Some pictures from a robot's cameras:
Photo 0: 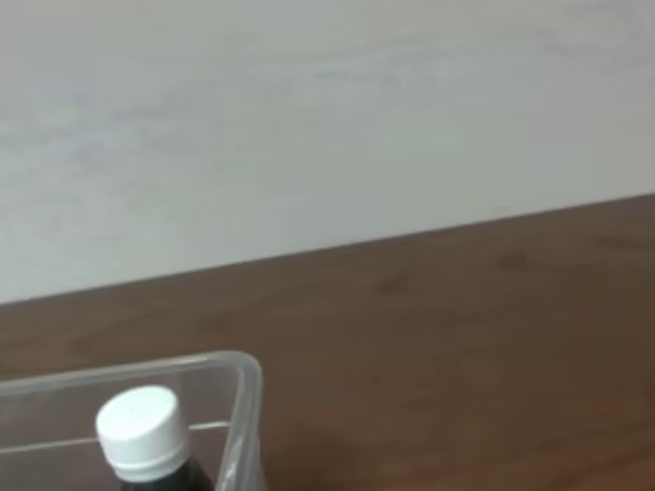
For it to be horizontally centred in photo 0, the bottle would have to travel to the right.
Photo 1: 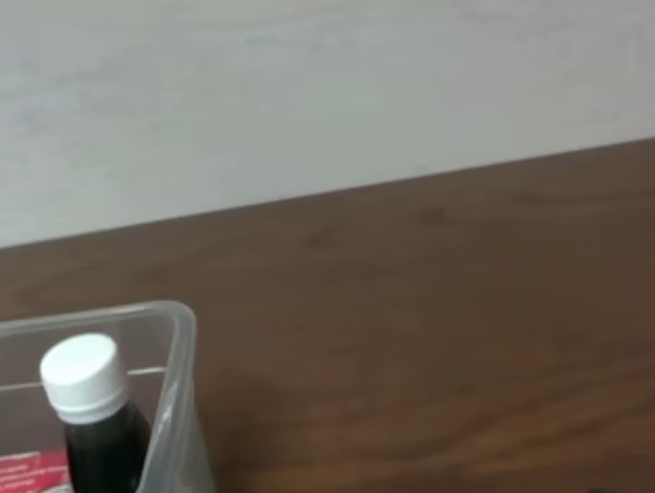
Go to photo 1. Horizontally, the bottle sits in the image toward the left.
